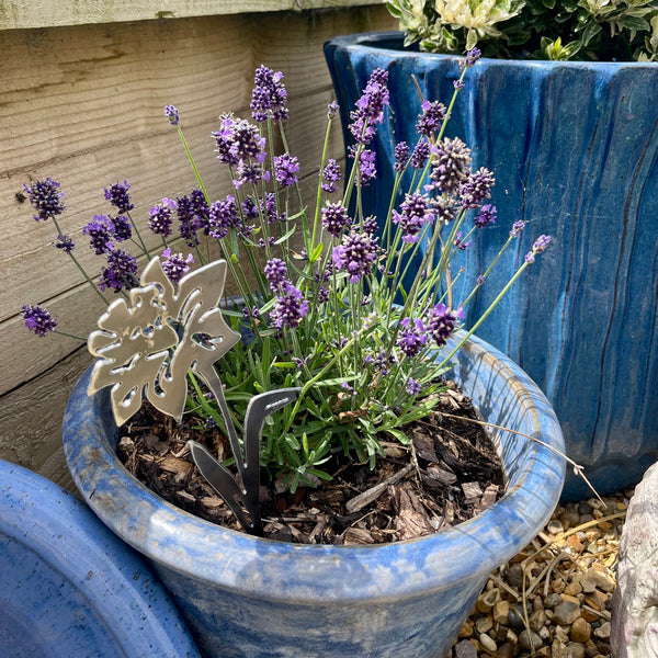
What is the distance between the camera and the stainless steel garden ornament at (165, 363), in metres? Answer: Approx. 0.617m
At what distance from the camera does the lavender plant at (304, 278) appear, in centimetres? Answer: Approx. 75.4cm
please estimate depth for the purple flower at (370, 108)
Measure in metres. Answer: Approx. 0.690m
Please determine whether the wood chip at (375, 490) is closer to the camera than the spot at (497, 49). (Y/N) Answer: Y
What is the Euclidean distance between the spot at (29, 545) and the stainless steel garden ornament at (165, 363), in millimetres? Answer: Approx. 161mm
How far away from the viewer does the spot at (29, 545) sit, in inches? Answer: Approx. 26.1in
